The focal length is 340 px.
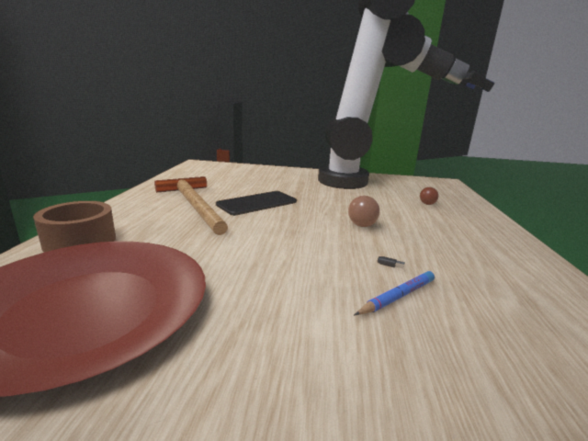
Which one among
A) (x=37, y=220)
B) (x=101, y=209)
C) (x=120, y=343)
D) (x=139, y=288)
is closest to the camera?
(x=120, y=343)

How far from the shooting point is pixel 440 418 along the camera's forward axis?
26.4 centimetres

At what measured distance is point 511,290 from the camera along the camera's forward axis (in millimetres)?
442

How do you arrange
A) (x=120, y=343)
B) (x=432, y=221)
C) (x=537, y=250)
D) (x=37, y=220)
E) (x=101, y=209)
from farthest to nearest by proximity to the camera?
(x=432, y=221) > (x=537, y=250) > (x=101, y=209) > (x=37, y=220) > (x=120, y=343)

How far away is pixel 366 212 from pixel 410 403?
0.352 metres

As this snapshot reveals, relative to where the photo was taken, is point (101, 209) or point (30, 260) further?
point (101, 209)

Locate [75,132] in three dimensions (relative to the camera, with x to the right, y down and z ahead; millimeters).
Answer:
(-1552, -624, 2425)

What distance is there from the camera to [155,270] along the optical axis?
0.428 m

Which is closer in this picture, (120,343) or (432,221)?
(120,343)

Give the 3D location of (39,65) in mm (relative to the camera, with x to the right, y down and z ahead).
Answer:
(-1641, -1000, 2203)

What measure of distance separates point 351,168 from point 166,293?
0.587 metres

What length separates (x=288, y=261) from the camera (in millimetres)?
486

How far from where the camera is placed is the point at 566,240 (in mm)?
2177

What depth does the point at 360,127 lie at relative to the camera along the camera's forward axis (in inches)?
31.40

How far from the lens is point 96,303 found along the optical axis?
1.209 feet

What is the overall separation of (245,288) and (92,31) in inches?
103.88

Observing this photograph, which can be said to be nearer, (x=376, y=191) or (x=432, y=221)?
(x=432, y=221)

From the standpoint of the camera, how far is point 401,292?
40.5 centimetres

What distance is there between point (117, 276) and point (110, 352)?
0.480ft

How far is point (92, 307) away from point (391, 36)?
75.9cm

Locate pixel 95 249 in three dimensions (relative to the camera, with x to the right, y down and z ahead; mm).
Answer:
(-264, 38, 453)

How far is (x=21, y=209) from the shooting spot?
220.5 cm

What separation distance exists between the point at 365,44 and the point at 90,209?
644 mm
